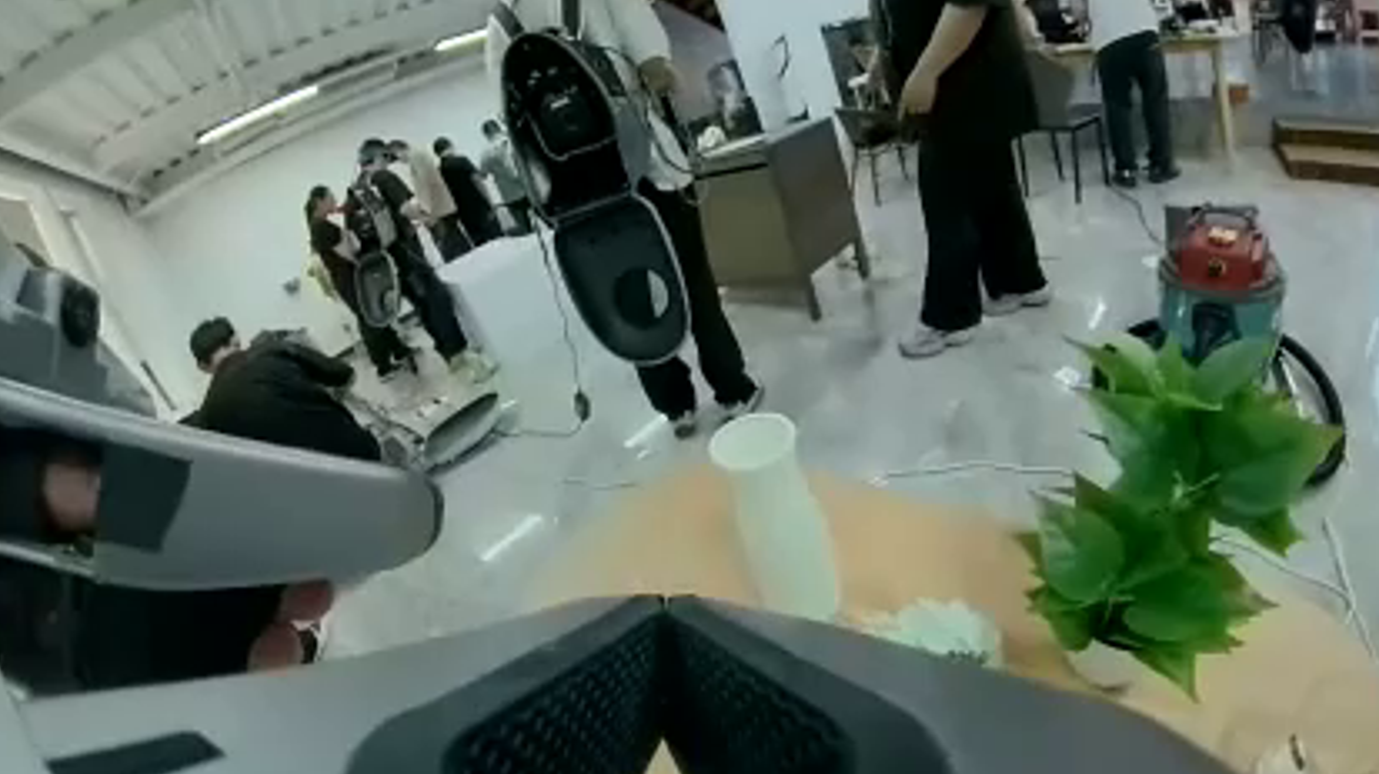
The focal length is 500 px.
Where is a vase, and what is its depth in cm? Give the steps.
Position in the image: (772, 515)
Opposite edges: (734, 533), (820, 506)
Apparent size = √((820 - 734)² + (533 - 506)²) = 90 px
Actual size ≈ 8.8 cm
Distance from the camera = focal length × actual size / apparent size = 500 × 8.8 / 90 = 48.9 cm
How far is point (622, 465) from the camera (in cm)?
175.2
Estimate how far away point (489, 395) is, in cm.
270.8
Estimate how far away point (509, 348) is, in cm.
306.5
